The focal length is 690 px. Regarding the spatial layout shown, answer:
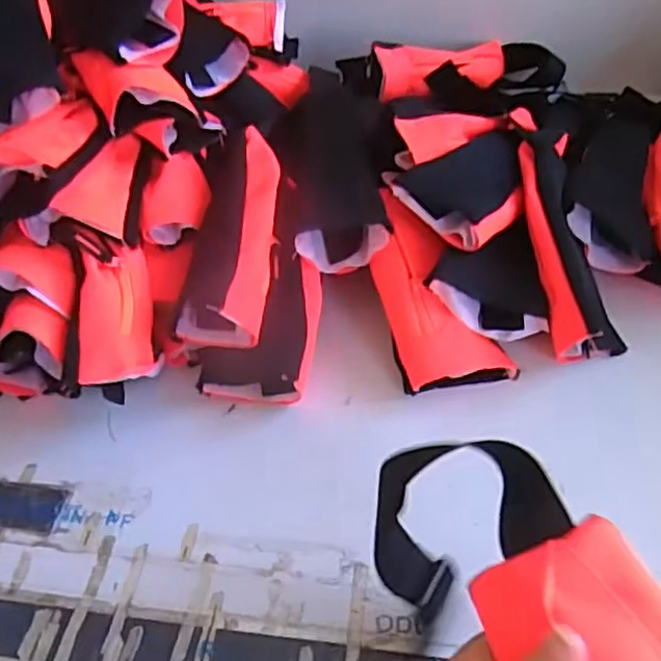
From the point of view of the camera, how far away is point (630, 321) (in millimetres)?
646

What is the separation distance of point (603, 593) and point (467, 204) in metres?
0.39

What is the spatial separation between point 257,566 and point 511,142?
0.47 meters

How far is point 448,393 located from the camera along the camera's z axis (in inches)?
24.25

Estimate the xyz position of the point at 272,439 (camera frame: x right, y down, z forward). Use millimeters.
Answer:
(-51, 96, 606)

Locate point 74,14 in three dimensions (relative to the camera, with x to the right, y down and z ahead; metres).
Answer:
(-0.247, -0.305, 0.663)

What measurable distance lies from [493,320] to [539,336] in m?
0.05

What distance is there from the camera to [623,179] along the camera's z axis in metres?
0.71

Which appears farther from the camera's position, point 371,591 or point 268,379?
point 268,379

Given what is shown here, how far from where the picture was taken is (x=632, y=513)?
0.53 m

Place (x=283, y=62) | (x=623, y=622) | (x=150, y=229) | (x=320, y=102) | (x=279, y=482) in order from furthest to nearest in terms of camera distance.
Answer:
(x=283, y=62) → (x=320, y=102) → (x=150, y=229) → (x=279, y=482) → (x=623, y=622)

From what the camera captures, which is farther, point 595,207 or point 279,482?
point 595,207

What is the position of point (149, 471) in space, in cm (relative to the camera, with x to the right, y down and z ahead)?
(-15.5, 12.0, 58.7)

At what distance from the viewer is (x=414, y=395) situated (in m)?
0.62

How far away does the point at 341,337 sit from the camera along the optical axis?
661mm

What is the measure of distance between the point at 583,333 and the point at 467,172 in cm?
19.2

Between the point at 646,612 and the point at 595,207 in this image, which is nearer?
the point at 646,612

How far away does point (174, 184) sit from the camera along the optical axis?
2.186 feet

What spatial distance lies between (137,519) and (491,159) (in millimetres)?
463

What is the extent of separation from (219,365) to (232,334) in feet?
0.15

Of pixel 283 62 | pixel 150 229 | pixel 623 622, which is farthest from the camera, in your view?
pixel 283 62

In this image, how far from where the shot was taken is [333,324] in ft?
2.19

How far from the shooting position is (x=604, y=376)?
62.0cm
